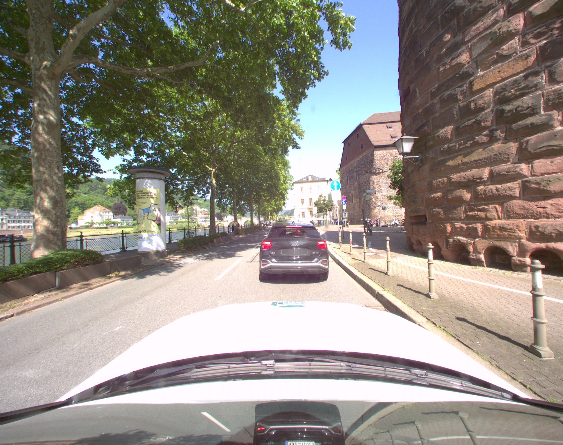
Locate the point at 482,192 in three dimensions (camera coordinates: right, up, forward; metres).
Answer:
(4.63, 0.67, 4.96)

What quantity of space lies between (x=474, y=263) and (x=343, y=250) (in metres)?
4.25

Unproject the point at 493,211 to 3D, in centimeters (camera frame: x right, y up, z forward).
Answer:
(478, 21, 483)

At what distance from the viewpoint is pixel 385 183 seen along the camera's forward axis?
125ft

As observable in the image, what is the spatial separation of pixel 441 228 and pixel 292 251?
434cm

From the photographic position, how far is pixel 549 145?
162 inches

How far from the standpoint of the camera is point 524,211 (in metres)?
4.41

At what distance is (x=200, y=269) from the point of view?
7.31m

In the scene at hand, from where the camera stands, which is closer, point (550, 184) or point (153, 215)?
point (550, 184)

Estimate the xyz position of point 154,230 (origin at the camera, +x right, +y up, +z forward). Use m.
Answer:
(-6.26, -0.42, 10.05)

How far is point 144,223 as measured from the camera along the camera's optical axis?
9908 millimetres

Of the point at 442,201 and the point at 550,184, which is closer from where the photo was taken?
the point at 550,184

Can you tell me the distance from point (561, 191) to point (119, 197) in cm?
2518

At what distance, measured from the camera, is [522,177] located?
4.45 m

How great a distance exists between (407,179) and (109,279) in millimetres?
10277

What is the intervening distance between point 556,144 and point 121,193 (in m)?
24.9

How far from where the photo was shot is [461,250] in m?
5.84

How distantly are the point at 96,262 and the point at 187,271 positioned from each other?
2589 millimetres

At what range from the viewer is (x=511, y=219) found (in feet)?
15.1

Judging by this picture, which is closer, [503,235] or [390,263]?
[503,235]

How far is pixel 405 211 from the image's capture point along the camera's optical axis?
311 inches

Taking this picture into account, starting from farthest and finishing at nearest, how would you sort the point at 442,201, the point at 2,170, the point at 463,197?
1. the point at 2,170
2. the point at 442,201
3. the point at 463,197

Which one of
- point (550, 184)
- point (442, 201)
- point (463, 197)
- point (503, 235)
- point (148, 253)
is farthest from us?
point (148, 253)
